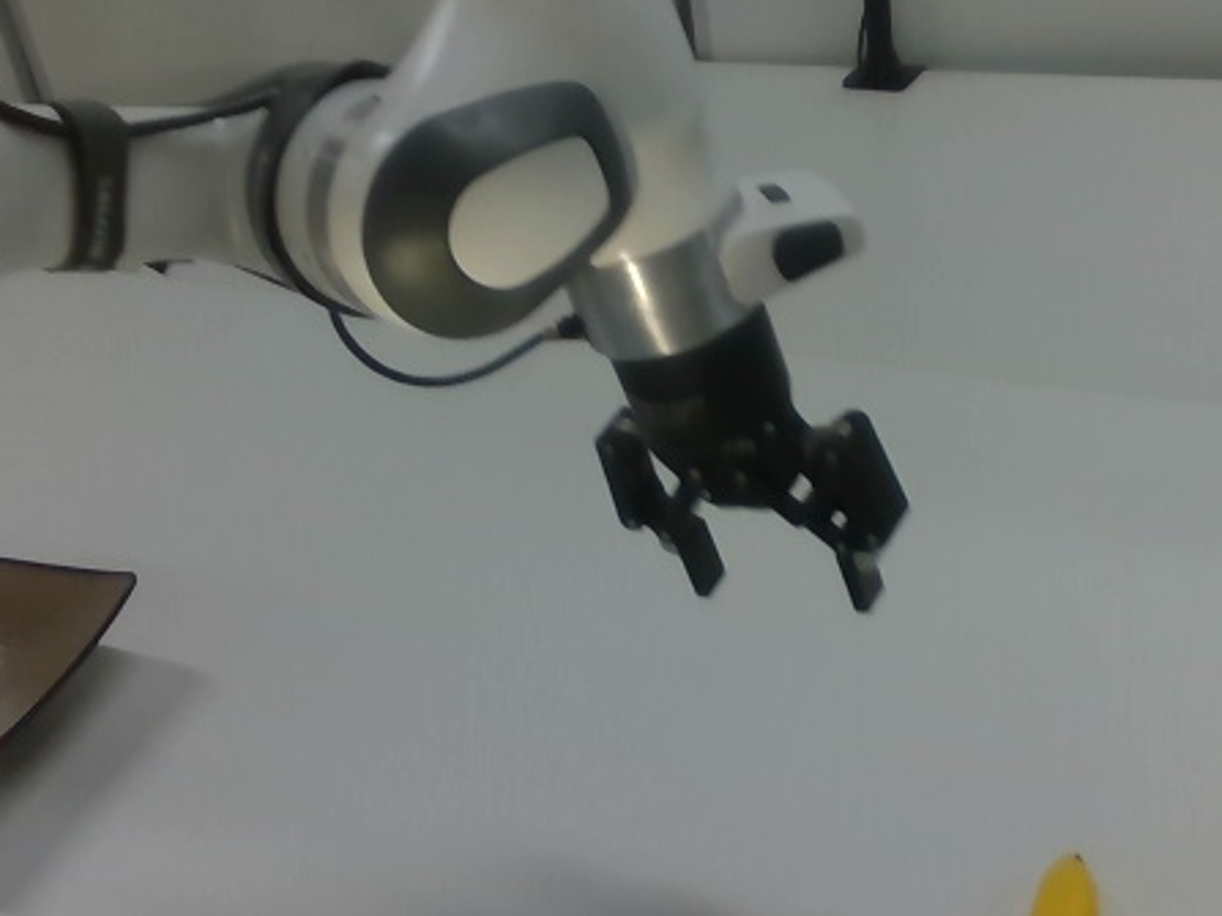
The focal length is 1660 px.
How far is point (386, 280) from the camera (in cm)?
61.2
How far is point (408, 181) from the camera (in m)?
0.600
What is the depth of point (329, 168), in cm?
62.5
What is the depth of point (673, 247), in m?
0.681
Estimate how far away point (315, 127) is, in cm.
64.7
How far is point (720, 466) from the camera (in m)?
0.776
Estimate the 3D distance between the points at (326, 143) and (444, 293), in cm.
7.8
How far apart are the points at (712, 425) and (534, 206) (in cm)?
15.5
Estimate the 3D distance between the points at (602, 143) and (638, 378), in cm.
12.7
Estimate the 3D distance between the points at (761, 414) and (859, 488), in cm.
5.5
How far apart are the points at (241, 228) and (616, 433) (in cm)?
21.2
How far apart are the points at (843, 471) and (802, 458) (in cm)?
2.3
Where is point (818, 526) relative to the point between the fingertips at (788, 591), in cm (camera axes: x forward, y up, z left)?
-5.8, 3.6, -0.9
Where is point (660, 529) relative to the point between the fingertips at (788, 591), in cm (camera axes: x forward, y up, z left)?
-0.1, 3.1, 6.4
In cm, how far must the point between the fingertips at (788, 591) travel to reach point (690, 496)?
7.8
